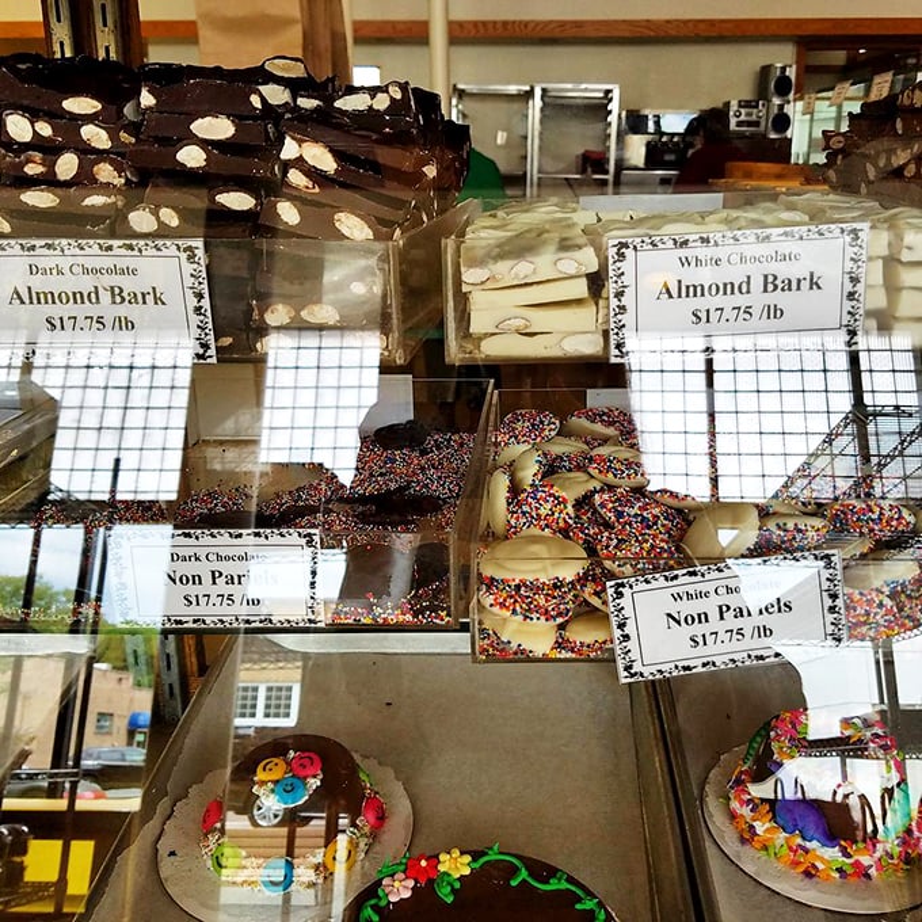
I'd like to know which is nearer the camera: the printed price card at x=736, y=284 or the surface at x=300, y=37. The printed price card at x=736, y=284
i need the depth for the plastic tray of candy at x=366, y=513 Approx. 0.80 m
Between the surface at x=814, y=503 and the surface at x=322, y=435, which is further from where the shot was taken? The surface at x=322, y=435
In this picture, how far from the camera is the chocolate cake at x=476, y=891? Approx. 0.82 m
Depth reading at the surface at x=724, y=628? Approx. 0.74 m
Judging from the image, how far is the printed price card at x=736, y=284 from the plastic tray of candy at x=366, y=513? Approx. 0.26 m
